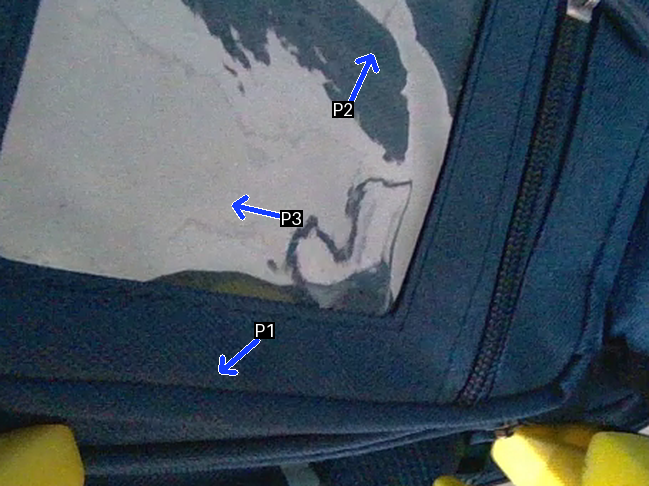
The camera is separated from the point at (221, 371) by 10.9 centimeters.
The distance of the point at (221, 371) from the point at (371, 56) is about 7.3 centimeters.
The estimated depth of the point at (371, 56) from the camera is 11.9 centimeters.
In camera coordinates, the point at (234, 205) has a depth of 10.7 centimeters.
